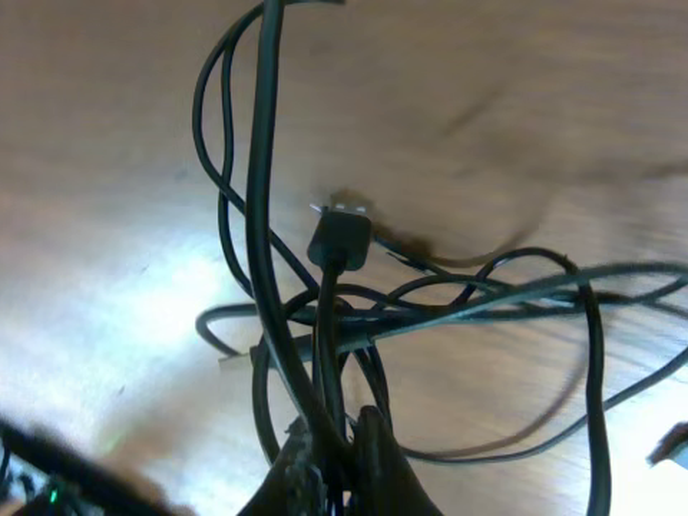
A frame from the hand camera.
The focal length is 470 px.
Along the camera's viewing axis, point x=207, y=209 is 32 cm out.
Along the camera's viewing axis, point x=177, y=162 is 31 cm out.
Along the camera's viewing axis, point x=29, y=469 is 52 cm out.
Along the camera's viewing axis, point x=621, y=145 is 20 cm out.
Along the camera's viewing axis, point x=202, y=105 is 29 cm out.
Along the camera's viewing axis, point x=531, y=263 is 23 cm out.
